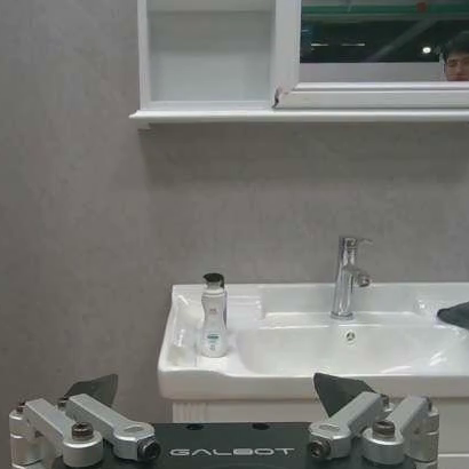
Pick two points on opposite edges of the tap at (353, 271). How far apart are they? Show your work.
True size ~ 17.5 cm
Endpoints: (348, 318), (357, 237)
Size in pixels = sqrt((357 - 348)**2 + (318 - 237)**2) = 81 px
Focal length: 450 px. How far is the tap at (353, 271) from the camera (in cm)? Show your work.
Distance from the camera = focal length * true size / size in pixels = 450 * 17.5 / 81 = 97.2 cm
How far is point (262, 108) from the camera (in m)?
0.88
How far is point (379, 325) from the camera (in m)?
0.93
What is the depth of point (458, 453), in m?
0.63
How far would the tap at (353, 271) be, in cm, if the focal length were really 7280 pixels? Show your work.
Distance from the camera = focal length * true size / size in pixels = 7280 * 17.5 / 81 = 1572.8 cm
